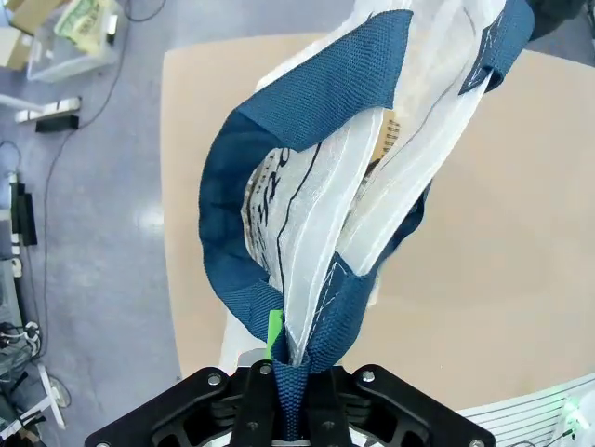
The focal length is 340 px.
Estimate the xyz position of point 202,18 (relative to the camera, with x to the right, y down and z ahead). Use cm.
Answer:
(-42.4, -101.6, 135.6)

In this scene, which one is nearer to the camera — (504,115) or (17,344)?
(504,115)

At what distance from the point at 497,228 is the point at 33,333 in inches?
94.83

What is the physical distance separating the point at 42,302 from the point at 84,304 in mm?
361

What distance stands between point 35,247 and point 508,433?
220.6 centimetres

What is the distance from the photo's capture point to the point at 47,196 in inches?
59.81

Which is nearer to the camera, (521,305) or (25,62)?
(521,305)

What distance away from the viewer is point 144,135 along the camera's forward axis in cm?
143.8

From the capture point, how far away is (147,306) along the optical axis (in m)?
1.526

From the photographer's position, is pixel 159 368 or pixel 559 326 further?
pixel 159 368

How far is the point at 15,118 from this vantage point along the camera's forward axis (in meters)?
1.486

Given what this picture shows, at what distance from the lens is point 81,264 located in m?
1.538

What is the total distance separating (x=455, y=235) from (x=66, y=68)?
1853mm

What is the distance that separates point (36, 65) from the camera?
52.23 inches

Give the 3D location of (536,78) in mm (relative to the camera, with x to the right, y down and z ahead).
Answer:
(404, -249, 408)

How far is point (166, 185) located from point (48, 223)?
62.69 inches

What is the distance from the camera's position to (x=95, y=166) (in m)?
1.474

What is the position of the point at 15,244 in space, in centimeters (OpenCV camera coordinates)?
(-171.5, 8.5, 160.2)

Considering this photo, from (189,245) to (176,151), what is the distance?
13.4 cm

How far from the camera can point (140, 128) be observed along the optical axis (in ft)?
4.708

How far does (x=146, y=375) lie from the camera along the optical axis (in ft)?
5.162
